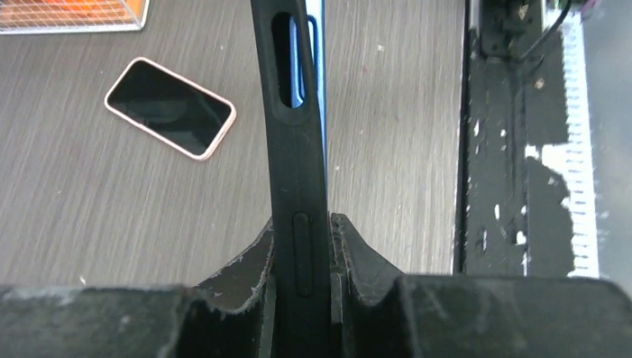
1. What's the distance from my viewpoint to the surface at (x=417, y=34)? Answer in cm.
Its depth is about 47cm.
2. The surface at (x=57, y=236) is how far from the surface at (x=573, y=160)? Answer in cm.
Straight line: 56cm.
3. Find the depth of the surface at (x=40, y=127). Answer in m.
I'd say 0.47m.
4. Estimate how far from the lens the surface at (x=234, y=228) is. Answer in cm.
About 42cm from the camera.
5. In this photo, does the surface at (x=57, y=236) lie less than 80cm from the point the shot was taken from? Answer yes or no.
Yes.
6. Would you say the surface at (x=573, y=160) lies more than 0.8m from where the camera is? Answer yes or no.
No.
